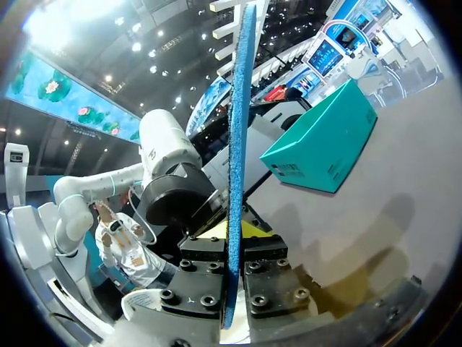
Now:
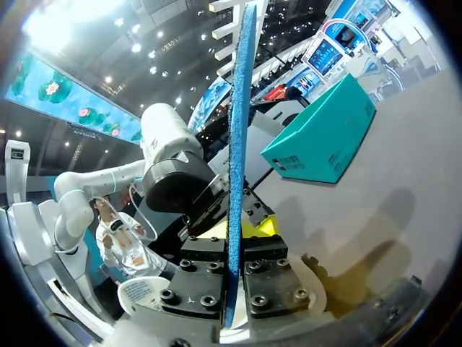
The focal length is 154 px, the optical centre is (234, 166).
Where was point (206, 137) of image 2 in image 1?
[205, 137]
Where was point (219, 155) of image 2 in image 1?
[218, 156]
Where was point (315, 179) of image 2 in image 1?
[313, 187]
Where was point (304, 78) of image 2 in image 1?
[305, 78]
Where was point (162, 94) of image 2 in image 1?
[162, 93]
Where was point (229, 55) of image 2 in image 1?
[230, 55]
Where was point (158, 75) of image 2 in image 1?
[158, 74]
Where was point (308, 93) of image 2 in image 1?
[308, 94]
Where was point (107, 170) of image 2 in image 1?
[107, 173]
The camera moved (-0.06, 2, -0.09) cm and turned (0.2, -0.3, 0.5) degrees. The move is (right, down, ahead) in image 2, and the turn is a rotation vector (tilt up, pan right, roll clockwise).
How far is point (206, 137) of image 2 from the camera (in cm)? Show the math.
Same point in image 1: (205, 137)
Lens distortion: small
With the camera's turn undone = (205, 137) rotated by (-0.2, 0.3, -0.5) degrees = (206, 138)
Shift in y = 138 - 137 = 1 px, too small to triangulate
Depth ≈ 270.4 cm
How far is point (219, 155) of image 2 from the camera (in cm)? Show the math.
Same point in image 1: (218, 156)
Lens distortion: small
With the camera's turn undone = (218, 156) rotated by (-0.2, 0.3, -0.5) degrees = (219, 157)
Shift in y = 157 - 155 = 2 px, too small to triangulate
Depth ≈ 253.8 cm
